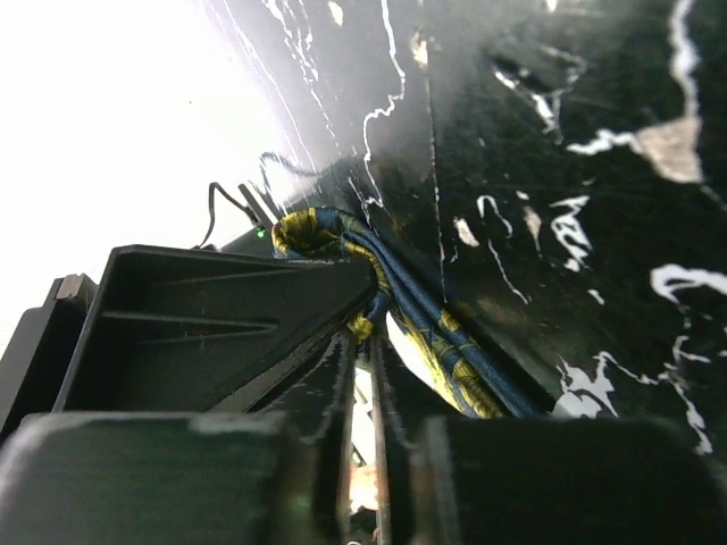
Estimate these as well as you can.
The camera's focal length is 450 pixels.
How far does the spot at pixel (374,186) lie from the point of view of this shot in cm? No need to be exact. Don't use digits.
Twelve centimetres.
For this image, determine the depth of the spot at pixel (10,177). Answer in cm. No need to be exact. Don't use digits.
Sixty-one centimetres.
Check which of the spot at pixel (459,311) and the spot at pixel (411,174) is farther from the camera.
The spot at pixel (459,311).
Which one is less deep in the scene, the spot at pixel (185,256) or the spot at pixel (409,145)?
The spot at pixel (409,145).
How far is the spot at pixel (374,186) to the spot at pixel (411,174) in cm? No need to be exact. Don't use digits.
Three centimetres.
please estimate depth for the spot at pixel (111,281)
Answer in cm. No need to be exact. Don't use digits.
Thirteen centimetres.
